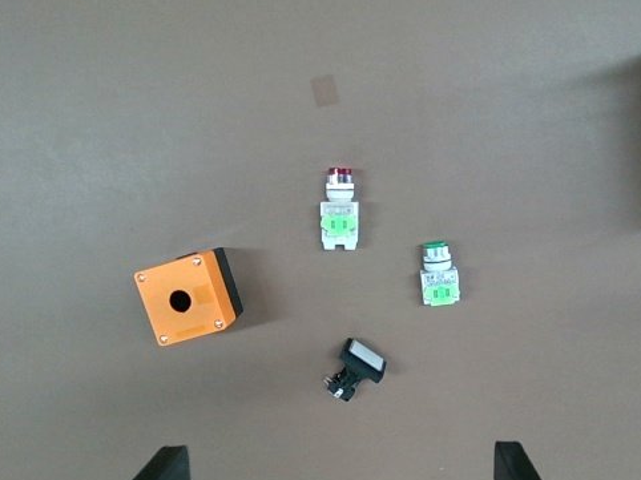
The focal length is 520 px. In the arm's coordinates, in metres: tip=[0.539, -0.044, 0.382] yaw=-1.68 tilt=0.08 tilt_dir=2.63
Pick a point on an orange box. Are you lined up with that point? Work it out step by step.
Orange box: pixel (189, 294)
Where the gripper would land: (379, 260)
Gap right in the image ≈ -0.181 m
Gap up in the image ≈ -0.020 m
Image right, in the arm's axes = (cos(yaw), sin(yaw)) = (cos(-1.68), sin(-1.68)) = (-0.109, -0.994)
Image up, in the arm's axes = (-sin(yaw), cos(yaw)) = (0.994, -0.109)
Move = gap right × image right + gap up × image up = -0.181 × (-0.109, -0.994) + (-0.020) × (0.994, -0.109) = (0.000, 0.182) m
New position = tip + move = (0.539, -0.044) + (0.000, 0.182) = (0.539, 0.138) m
Length of the move = √(0.000² + 0.182²) = 0.182 m
Lined up (within 0.02 m)? 0.182 ≥ 0.02, so no
